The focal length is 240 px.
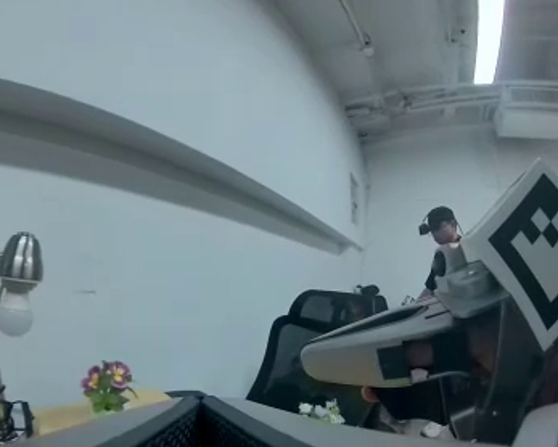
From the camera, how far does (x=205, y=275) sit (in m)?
0.982

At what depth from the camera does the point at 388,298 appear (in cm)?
308.1

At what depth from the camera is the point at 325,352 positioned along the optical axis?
14.9cm

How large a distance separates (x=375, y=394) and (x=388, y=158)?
373.8 centimetres

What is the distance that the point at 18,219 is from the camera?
1.311ft

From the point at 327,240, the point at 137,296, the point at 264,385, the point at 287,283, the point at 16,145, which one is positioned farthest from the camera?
the point at 327,240

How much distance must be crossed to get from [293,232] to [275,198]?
46.4 centimetres

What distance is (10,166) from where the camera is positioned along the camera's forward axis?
15.42 inches

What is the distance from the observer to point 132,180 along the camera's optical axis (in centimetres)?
73.0

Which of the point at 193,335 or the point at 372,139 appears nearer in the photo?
the point at 193,335

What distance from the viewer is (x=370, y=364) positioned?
0.131 m

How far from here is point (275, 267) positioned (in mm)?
1504

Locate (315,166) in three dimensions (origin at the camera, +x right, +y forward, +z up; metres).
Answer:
(0.274, 1.864, 0.415)

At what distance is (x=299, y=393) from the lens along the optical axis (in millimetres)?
772

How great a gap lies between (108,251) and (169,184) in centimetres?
35.7

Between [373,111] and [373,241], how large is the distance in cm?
159.4

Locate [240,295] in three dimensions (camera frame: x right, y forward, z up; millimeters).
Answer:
(-184, 1180, -358)

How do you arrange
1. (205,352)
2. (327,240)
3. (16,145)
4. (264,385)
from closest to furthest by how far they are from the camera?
1. (16,145)
2. (264,385)
3. (205,352)
4. (327,240)

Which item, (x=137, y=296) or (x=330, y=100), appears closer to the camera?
(x=137, y=296)

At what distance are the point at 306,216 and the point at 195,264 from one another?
0.965m

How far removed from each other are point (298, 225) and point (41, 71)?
5.414 feet

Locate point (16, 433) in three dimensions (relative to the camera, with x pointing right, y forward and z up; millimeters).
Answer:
(-419, 147, -347)

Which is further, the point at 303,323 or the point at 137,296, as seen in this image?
the point at 303,323
